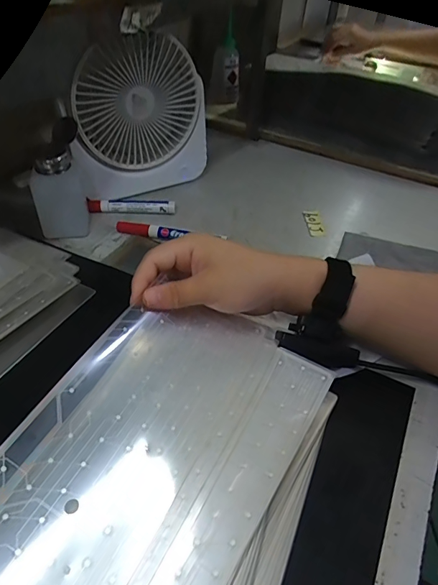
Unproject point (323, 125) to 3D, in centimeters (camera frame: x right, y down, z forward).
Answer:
(19.9, -31.9, 76.9)

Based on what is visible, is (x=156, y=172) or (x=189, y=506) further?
(x=156, y=172)

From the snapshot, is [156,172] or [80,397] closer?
[80,397]

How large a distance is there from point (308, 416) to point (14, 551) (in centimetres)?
20.8

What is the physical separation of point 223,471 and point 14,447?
137 millimetres

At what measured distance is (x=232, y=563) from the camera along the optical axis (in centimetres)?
23.7

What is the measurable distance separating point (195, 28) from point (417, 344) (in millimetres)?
819

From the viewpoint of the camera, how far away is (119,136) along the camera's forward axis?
525 millimetres

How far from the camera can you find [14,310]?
1.214 feet

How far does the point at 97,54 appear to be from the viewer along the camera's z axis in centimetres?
44.4

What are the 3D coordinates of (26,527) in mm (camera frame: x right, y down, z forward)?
(-114, 140, 239)

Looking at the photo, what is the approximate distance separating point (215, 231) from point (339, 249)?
0.166 metres

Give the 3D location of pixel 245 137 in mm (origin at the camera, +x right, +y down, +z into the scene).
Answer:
(50, -295, 768)

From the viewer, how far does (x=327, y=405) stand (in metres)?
0.332

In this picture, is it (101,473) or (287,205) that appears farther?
(287,205)

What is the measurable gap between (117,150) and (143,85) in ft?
0.293

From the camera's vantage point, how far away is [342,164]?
71.0 cm

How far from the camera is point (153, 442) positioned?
0.285 metres

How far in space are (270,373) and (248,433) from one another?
56mm

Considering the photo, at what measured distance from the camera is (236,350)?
34.9 centimetres

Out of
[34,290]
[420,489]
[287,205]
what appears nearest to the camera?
[420,489]

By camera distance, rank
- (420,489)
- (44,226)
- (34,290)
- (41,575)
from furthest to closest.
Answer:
(44,226) > (34,290) > (420,489) > (41,575)

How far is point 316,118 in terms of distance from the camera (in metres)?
0.774
